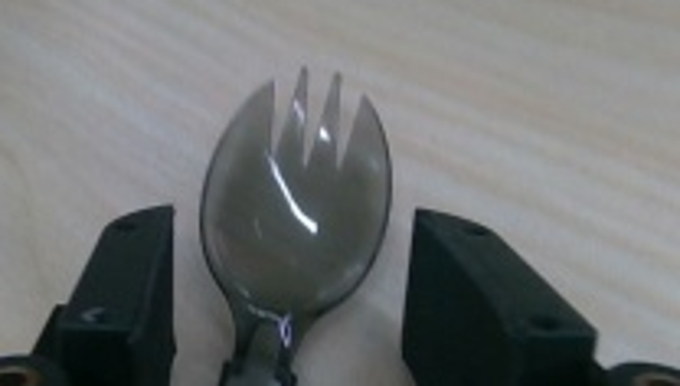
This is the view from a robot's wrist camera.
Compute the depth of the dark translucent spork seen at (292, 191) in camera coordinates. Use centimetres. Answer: Approx. 11.8 centimetres
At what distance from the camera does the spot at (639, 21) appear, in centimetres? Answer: Approx. 15.8 centimetres
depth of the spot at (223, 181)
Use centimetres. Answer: Approx. 11.7 centimetres
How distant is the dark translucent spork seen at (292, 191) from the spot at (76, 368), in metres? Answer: Approx. 0.058 metres
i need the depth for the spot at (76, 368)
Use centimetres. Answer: Approx. 6.6 centimetres
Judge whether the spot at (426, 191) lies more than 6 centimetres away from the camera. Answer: Yes
